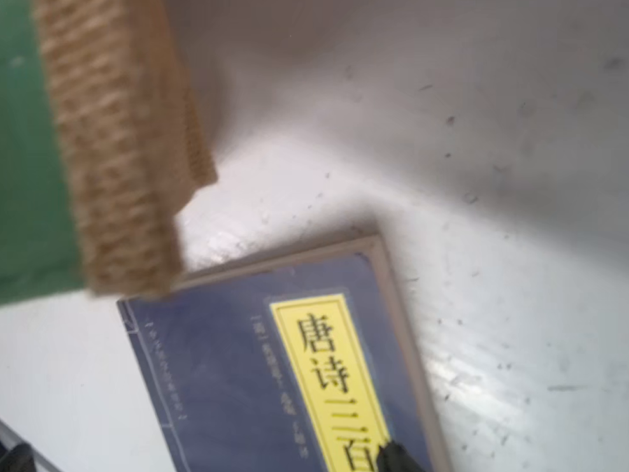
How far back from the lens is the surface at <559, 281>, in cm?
That's 16.0cm.

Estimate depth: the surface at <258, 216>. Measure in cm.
The camera is 17.8cm from the surface at <258, 216>.

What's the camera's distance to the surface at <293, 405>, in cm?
Approximately 18.3cm.

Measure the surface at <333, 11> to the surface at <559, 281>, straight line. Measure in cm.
Around 11.0cm.

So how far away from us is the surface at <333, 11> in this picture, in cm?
The surface at <333, 11> sits about 15.2cm away.

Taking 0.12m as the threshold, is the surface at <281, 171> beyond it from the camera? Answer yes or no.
Yes.

